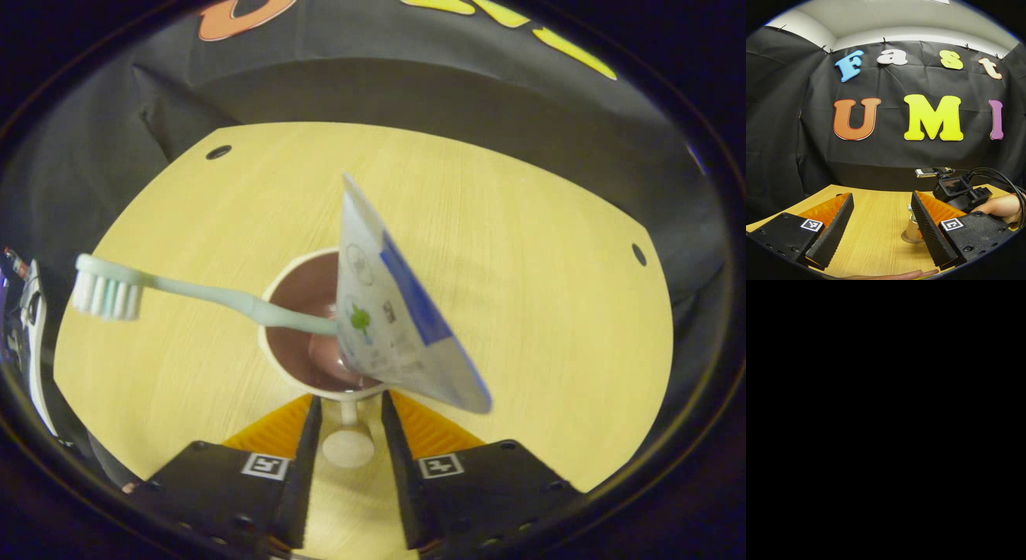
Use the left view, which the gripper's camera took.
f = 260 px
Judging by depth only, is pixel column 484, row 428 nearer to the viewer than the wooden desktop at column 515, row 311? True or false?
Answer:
True
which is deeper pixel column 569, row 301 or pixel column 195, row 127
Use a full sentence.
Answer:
As for pixel column 569, row 301 and pixel column 195, row 127, the farther away is pixel column 195, row 127.
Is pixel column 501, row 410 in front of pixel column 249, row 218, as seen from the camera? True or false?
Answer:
True
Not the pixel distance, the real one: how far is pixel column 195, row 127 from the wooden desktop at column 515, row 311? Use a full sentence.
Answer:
Measured point to point, pixel column 195, row 127 and the wooden desktop at column 515, row 311 are 59.5 cm apart.
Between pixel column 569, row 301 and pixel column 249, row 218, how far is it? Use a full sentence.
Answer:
The distance separating pixel column 249, row 218 and pixel column 569, row 301 is roughly 34.5 cm.
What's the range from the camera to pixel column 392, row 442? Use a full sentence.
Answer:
The camera sees pixel column 392, row 442 at a depth of 8.3 cm.
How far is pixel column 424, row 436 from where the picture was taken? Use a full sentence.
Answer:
Measured from the camera, pixel column 424, row 436 is 8.4 cm away.
